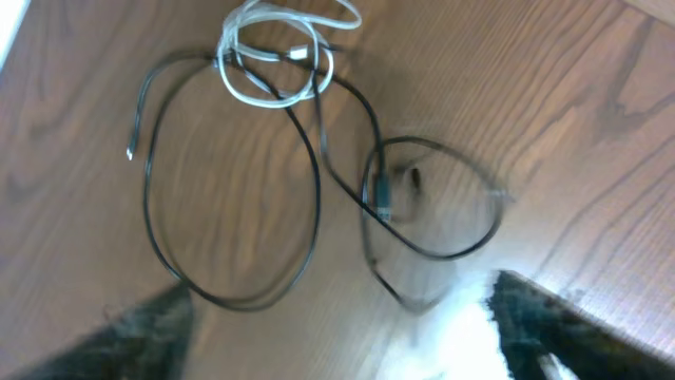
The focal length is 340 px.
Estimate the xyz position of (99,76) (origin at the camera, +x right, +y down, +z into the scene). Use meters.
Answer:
(-0.248, -0.118, 0.358)

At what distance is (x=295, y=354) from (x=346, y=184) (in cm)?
18.1

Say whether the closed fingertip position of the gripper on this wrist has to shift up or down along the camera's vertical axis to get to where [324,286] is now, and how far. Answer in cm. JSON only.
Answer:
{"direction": "down", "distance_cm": 6.2}

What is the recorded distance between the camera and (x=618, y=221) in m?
0.30

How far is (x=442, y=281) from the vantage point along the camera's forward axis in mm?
322

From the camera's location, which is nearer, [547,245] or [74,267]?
[547,245]

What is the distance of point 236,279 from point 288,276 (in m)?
0.06

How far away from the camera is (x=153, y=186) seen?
14.08 inches

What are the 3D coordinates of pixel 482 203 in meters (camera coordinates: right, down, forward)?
(0.136, 0.013, 0.313)

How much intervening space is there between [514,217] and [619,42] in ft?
0.56

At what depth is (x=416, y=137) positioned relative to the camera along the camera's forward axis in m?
0.32

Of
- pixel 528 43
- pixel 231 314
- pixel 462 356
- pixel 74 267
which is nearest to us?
pixel 528 43

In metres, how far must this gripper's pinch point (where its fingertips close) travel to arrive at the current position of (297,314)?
0.27

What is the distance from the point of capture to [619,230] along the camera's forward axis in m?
0.30

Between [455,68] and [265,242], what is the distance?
0.802 ft

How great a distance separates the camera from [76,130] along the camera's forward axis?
0.37 meters

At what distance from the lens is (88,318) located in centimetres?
37.9

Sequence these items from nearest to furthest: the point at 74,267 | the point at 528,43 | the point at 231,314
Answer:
1. the point at 528,43
2. the point at 231,314
3. the point at 74,267

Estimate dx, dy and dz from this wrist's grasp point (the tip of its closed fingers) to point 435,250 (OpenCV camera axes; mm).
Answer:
(95, 24, 227)

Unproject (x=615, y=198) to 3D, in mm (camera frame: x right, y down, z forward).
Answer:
(247, 9, 298)

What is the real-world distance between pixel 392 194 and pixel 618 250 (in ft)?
0.67

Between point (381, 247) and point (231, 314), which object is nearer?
point (381, 247)

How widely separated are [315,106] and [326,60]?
0.04 m

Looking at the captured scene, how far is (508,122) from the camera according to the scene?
305 millimetres

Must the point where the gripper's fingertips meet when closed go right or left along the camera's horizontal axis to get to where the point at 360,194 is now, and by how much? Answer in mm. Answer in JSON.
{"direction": "right", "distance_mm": 25}

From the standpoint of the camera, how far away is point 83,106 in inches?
14.30
